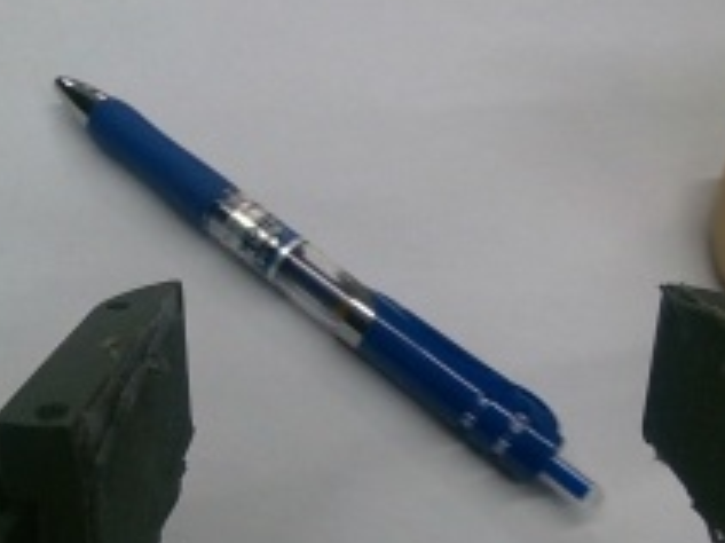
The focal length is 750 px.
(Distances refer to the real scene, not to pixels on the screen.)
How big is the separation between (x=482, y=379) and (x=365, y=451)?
27 millimetres

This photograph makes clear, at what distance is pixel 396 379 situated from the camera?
14.7 cm

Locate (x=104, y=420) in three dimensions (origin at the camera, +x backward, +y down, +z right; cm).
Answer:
(-7.1, 1.5, -2.5)

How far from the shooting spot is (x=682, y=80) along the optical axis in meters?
0.24

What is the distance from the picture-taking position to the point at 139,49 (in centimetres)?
20.2

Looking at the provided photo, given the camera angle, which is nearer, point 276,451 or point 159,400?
point 159,400

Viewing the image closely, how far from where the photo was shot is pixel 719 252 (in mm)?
184

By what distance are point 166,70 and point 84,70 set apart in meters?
0.02

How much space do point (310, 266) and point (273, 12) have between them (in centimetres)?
10.3

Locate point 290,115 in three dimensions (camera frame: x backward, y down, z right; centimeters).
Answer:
(-19.7, -4.0, -1.9)

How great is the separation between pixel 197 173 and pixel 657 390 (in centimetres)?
10.6

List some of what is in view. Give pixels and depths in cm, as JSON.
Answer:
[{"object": "pen", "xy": [317, 293], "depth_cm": 15.2}]

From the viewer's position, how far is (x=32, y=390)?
0.07 metres

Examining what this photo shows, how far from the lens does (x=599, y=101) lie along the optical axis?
22.9 cm

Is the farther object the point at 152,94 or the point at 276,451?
the point at 152,94

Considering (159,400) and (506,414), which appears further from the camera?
(506,414)

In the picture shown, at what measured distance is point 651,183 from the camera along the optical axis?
209mm

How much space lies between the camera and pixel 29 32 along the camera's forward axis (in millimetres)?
197
